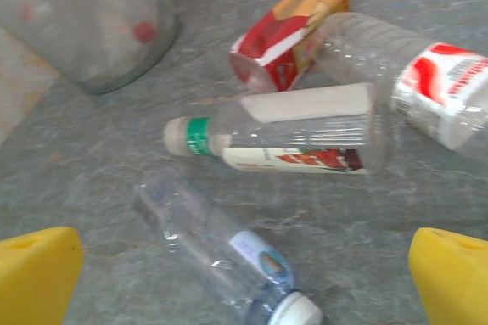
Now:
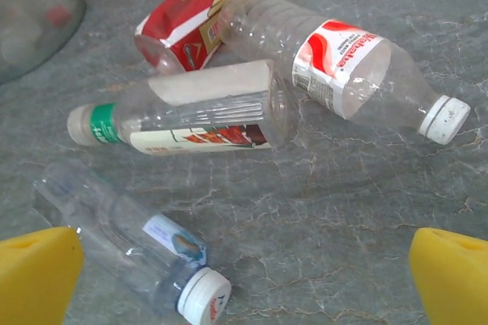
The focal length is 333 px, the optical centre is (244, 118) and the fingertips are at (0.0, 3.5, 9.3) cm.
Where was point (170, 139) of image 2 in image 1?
[262, 157]
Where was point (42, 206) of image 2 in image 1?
[142, 209]
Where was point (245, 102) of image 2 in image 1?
[344, 125]
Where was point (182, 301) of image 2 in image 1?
[272, 322]
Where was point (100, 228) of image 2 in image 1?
[192, 237]
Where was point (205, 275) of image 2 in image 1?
[297, 300]
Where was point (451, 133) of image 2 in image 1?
out of view
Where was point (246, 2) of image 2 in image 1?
[343, 23]
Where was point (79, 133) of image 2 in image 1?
[174, 143]
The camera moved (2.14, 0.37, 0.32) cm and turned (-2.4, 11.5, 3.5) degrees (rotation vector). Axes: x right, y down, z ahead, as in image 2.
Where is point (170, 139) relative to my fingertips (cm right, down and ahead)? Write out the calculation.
Match in image 1: (262, 157)
Lens distortion: small
Corrected for the turn = (262, 157) rotated by (2.4, -11.5, -3.5) degrees = (197, 144)
Disparity in x = 197 - 170 = 27 px
Pixels from centre = 197 - 244 = -47 px
Depth = (focal length × move right - pixels from centre × move ahead) / disparity = (333 × 2.14 - (-47) × 0.32) / 27 = (712.62 - (-15.04)) / 27 = 727.66 / 27 = 27.0 cm
Right of the camera = (x - centre x) × depth / focal length = (170 - 244) × 27.0 / 333 = -6.0 cm
Down from the camera = (y - centre y) × depth / focal length = (139 - 118) × 27.0 / 333 = 1.7 cm
From the fingertips = (right, down, depth) - fingertips = (-6.0, 1.7, 27.0) - (0.0, 3.5, 9.3) = (-6.0, -1.8, 17.7) cm
Would closing now pinch that exact spot? no
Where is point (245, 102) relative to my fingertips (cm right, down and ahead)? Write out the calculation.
Match in image 1: (344, 125)
Lens distortion: small
Corrected for the turn = (344, 125) rotated by (2.4, -11.5, -3.5) degrees = (274, 107)
Disparity in x = 274 - 245 = 29 px
Pixels from centre = 274 - 244 = 30 px
Depth = (focal length × move right - pixels from centre × move ahead) / disparity = (333 × 2.14 - 30 × 0.32) / 29 = (712.62 - 9.6) / 29 = 703.02 / 29 = 24.2 cm
Right of the camera = (x - centre x) × depth / focal length = (245 - 244) × 24.2 / 333 = 0.1 cm
Down from the camera = (y - centre y) × depth / focal length = (102 - 118) × 24.2 / 333 = -1.2 cm
From the fingertips = (right, down, depth) - fingertips = (0.1, -1.2, 24.2) - (0.0, 3.5, 9.3) = (0.1, -4.7, 14.9) cm
Would closing now pinch that exact spot? no
